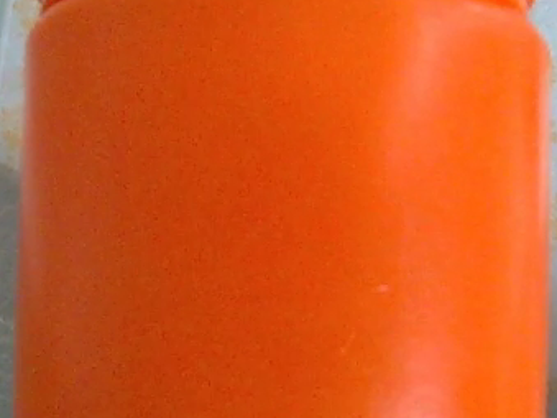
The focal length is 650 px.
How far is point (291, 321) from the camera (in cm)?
5.0
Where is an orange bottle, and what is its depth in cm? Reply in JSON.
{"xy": [276, 310], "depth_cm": 5.0}
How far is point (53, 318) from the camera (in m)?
0.06
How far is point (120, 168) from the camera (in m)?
0.05
